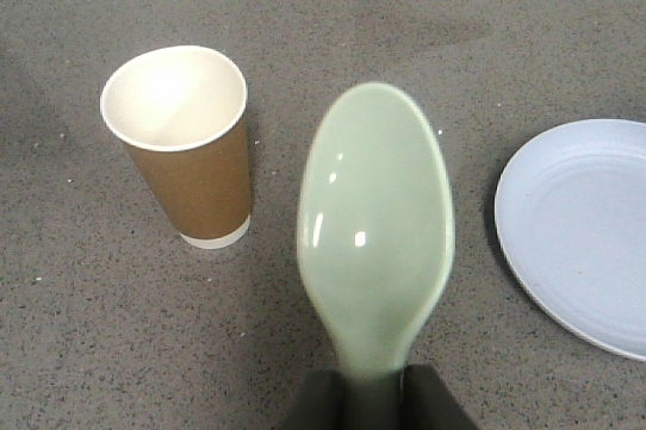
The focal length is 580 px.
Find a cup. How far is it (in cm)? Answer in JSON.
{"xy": [173, 104], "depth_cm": 40.6}
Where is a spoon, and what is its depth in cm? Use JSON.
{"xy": [374, 220], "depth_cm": 12.5}
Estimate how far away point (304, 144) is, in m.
0.514
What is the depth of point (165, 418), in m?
0.386
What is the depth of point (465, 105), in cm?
54.7
